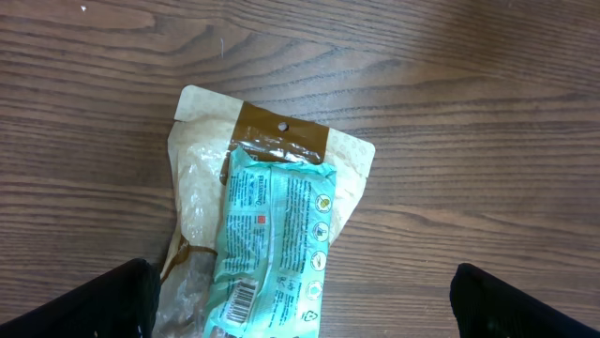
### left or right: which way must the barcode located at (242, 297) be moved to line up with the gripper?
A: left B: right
B: right

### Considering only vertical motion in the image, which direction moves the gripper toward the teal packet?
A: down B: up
A: down

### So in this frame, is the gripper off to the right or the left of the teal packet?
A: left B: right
B: right

